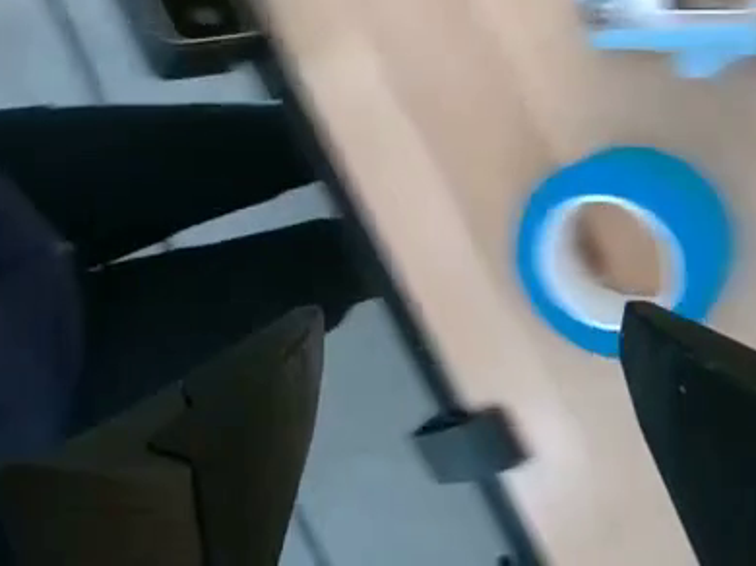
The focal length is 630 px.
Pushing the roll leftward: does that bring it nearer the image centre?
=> Yes
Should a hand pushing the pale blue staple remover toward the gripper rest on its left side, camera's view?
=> No
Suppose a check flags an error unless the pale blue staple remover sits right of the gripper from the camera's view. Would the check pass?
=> Yes
